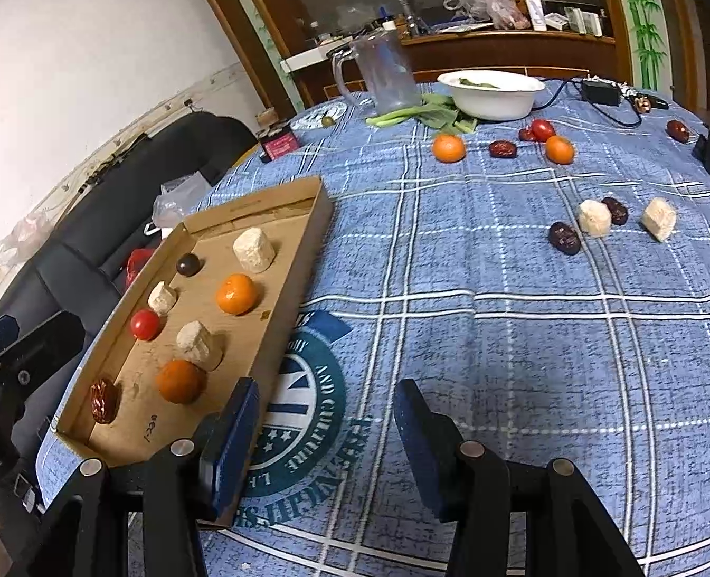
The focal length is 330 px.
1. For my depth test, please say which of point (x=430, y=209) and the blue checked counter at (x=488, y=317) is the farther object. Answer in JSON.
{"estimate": "point (x=430, y=209)"}
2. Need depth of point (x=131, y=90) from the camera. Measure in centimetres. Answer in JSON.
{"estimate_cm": 96.9}
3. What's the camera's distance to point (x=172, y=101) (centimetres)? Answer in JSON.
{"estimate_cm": 114.8}
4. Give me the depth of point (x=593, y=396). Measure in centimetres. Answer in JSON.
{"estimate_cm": 12.9}
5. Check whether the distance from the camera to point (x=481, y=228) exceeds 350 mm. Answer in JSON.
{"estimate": false}
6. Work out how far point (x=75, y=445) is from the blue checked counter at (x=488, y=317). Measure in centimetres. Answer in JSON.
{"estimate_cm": 33.5}
